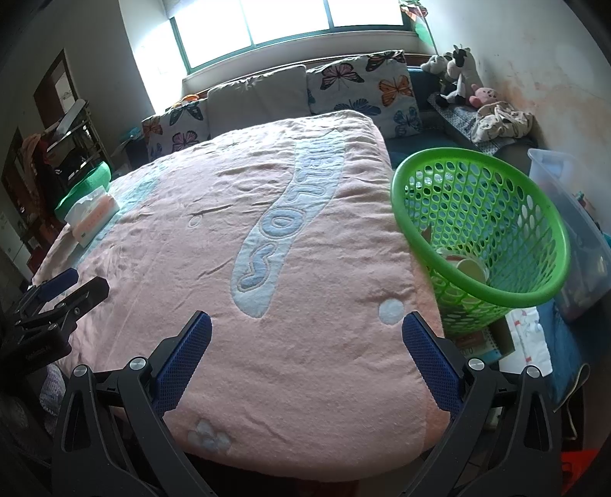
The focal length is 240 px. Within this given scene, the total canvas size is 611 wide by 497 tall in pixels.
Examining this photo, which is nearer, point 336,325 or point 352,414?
point 352,414

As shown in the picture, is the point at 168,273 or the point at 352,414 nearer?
the point at 352,414

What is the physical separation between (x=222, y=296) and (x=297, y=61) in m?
1.998

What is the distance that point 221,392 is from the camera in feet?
0.516

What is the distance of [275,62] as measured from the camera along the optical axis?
4.887 feet

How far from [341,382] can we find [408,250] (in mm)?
134

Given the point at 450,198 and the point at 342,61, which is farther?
the point at 342,61

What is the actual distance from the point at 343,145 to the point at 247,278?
0.296 meters

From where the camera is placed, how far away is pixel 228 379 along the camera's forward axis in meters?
0.165

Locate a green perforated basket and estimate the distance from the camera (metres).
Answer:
(481,225), 0.352 metres

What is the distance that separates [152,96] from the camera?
47.59 inches

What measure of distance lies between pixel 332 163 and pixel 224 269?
0.235 meters

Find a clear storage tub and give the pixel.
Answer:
[570,225]

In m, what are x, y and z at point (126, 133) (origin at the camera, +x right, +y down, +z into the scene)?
(-1.416, -0.906, 1.307)

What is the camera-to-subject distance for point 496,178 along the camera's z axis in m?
0.282

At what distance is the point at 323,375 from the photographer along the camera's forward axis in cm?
15.6

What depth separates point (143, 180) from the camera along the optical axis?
56.8 centimetres

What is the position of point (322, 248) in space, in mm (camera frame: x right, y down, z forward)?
(18, 0, 241)

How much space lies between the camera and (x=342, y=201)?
28.5 centimetres
